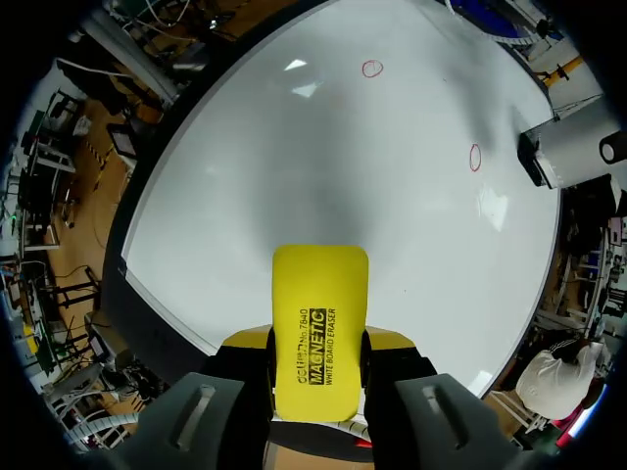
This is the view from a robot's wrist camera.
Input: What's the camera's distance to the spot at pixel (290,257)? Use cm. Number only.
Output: 9.3
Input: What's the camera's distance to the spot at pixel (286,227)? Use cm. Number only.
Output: 18.3
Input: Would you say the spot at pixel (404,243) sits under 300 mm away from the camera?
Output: Yes
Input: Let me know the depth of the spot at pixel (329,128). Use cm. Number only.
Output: 18.1
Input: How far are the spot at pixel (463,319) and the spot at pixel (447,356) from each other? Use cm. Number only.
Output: 5.1
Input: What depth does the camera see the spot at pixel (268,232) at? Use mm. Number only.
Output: 183
